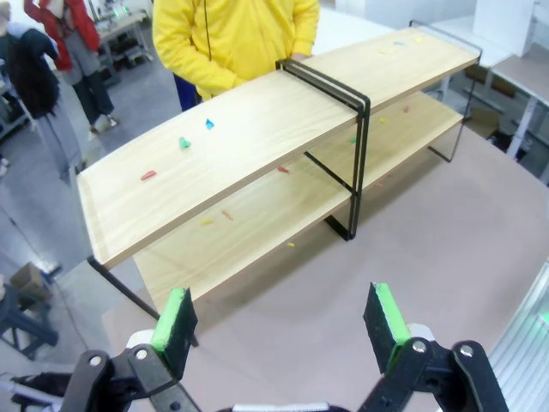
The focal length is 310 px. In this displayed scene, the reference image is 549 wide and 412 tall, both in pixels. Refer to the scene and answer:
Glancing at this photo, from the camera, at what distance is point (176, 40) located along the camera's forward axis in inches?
24.76

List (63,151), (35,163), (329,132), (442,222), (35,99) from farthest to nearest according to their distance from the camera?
(35,163)
(63,151)
(35,99)
(442,222)
(329,132)

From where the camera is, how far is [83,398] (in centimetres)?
6.8

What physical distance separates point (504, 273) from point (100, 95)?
114.06 inches

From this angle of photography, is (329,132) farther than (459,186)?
No

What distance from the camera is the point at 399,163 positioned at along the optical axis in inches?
23.53

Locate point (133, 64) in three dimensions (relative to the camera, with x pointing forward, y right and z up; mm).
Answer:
(3424, -1818, 1877)

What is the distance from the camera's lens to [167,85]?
112.10 inches

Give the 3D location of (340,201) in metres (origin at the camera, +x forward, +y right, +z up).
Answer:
(0.560, 0.121, 0.017)

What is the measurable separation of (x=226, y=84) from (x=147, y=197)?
16.47 inches

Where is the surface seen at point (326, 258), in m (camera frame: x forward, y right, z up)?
(0.668, 0.113, -0.105)

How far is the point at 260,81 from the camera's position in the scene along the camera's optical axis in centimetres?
50.6

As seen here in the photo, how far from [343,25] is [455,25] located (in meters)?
0.94

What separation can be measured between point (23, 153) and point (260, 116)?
11.980 feet

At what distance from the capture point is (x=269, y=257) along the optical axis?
0.69 metres

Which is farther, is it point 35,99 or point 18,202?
point 18,202

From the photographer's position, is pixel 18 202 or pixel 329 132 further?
pixel 18 202

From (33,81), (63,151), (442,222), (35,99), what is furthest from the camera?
(63,151)

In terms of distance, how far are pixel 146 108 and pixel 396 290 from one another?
8.931ft

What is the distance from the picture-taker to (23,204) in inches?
83.69

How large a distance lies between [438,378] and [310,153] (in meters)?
0.58

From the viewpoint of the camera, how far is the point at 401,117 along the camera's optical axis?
27.00 inches

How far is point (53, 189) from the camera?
7.127 ft
